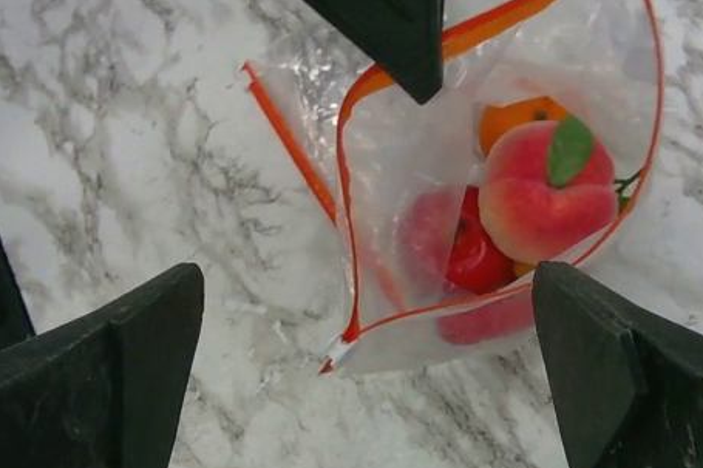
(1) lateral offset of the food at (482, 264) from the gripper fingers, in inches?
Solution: 2.3 in to the right, roughly.
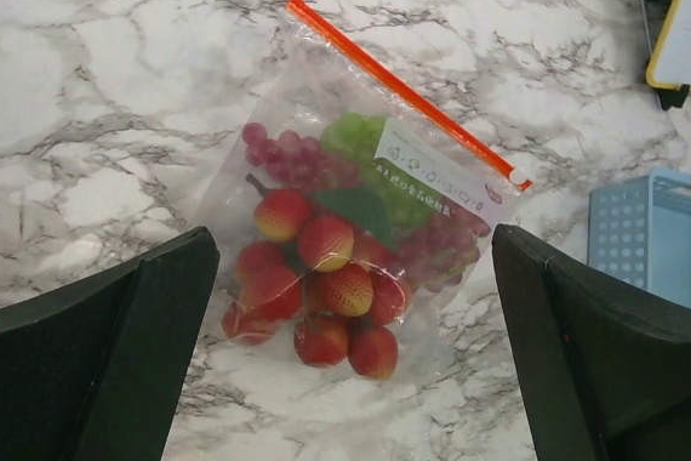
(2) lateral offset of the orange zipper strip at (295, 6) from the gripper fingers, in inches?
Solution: 2.2 in to the left, roughly.
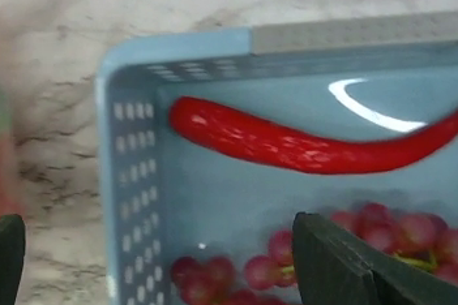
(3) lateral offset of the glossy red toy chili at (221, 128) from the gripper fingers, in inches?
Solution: 1.1 in to the right, roughly.
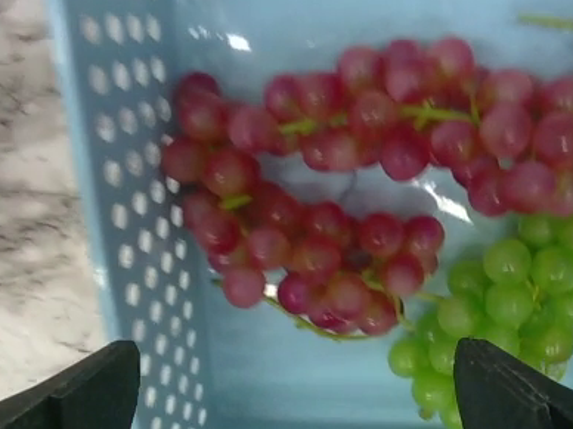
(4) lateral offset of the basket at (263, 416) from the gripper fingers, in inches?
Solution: 0.9 in to the left, roughly.
